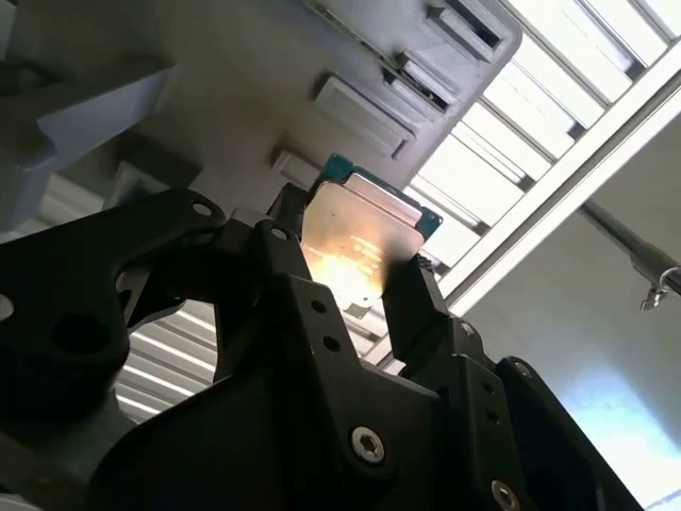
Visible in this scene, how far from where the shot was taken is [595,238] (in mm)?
1267

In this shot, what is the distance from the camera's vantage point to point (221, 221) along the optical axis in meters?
0.111

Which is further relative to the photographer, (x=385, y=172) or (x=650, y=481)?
(x=650, y=481)

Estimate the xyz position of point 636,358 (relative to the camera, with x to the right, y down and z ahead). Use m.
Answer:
(1.105, 0.385, 1.548)

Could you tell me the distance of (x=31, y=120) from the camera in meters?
0.114

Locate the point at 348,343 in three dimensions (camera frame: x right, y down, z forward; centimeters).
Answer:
(0.2, 1.7, 8.2)

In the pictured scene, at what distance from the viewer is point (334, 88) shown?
0.715 ft

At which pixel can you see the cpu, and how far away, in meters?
(356, 228), 0.134 meters

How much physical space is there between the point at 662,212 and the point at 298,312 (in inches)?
58.26

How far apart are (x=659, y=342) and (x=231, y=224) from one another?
6.089 ft

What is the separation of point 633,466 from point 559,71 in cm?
233.5

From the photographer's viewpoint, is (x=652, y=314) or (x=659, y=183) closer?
(x=659, y=183)

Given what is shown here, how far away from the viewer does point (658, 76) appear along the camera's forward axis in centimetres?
23.3

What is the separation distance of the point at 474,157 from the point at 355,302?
0.491 feet

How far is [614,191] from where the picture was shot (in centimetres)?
117.0

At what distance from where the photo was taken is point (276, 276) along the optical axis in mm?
93

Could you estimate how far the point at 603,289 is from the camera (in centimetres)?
137.2

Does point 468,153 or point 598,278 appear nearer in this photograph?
point 468,153
